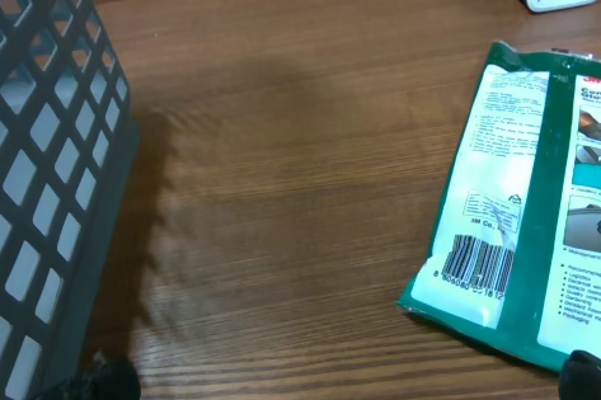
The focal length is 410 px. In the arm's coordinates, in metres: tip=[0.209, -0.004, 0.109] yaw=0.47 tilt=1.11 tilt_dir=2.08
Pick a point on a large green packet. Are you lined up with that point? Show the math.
Large green packet: at (544, 278)
Spot straight below the gripper: below the picture
Error right in the picture ≈ 0.097 m
Error up in the picture ≈ 0.085 m
Picture right, in the arm's axes = (cos(yaw), sin(yaw)) = (cos(0.47), sin(0.47)) = (0.892, 0.453)
Picture up, in the arm's axes = (-sin(yaw), cos(yaw)) = (-0.453, 0.892)
Move = error right × picture right + error up × picture up = 0.097 × (0.892, 0.453) + 0.085 × (-0.453, 0.892) = (0.048, 0.120) m
Goal = tip + move = (0.209, -0.004) + (0.048, 0.120) = (0.257, 0.116) m
Distance to move = √(0.048² + 0.120²) = 0.129 m
Lined up (within 0.02 m)? 0.129 ≥ 0.02, so no
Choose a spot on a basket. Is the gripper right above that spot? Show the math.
Basket: at (41, 137)
Spot straight below the gripper: below the picture
Error right in the picture ≈ -0.161 m
Error up in the picture ≈ 0.130 m
Picture right, in the arm's axes = (cos(yaw), sin(yaw)) = (cos(0.47), sin(0.47)) = (0.892, 0.453)
Picture up, in the arm's axes = (-sin(yaw), cos(yaw)) = (-0.453, 0.892)
Move = error right × picture right + error up × picture up = -0.161 × (0.892, 0.453) + 0.130 × (-0.453, 0.892) = (-0.203, 0.043) m
Goal = tip + move = (0.209, -0.004) + (-0.203, 0.043) = (0.006, 0.039) m
Distance to move = √((-0.203)² + 0.043²) = 0.208 m
Lined up (within 0.02 m)? 0.208 ≥ 0.02, so no
